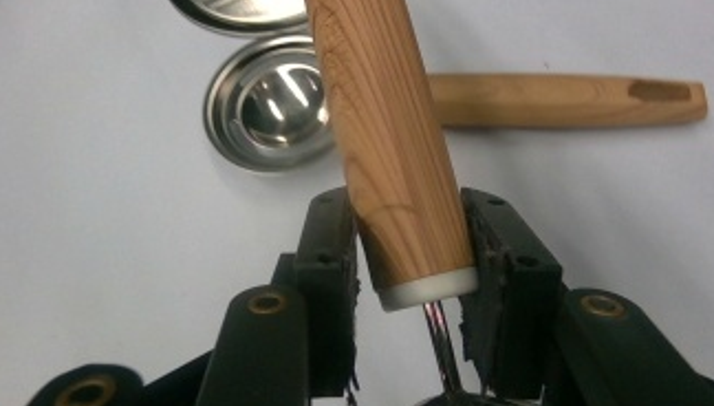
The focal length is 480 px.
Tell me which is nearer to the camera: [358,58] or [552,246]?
[358,58]

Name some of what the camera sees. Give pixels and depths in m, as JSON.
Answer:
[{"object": "small strainer", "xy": [393, 109], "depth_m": 0.096}, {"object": "little steel cup", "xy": [272, 102], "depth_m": 0.216}]

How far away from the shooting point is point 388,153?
9.5 centimetres

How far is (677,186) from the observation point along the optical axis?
18.2cm

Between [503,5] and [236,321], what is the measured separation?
0.21 meters

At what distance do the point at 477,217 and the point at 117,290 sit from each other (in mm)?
176

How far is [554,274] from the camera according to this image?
0.242 ft

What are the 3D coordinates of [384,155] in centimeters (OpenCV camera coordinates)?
(0.5, -0.9, 9.5)

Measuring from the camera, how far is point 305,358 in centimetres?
6.1

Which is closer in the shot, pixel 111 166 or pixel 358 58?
pixel 358 58

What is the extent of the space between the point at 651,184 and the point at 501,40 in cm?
8.9

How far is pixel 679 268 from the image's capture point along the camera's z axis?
0.565 feet

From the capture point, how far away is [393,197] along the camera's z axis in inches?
3.69

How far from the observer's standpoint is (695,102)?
18.0cm

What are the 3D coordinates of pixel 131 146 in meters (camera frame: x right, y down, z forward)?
(-0.110, -0.027, 0.234)

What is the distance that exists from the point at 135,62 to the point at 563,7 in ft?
0.70

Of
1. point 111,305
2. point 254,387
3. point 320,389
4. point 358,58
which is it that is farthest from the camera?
point 111,305

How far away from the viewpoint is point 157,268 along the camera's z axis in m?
0.21
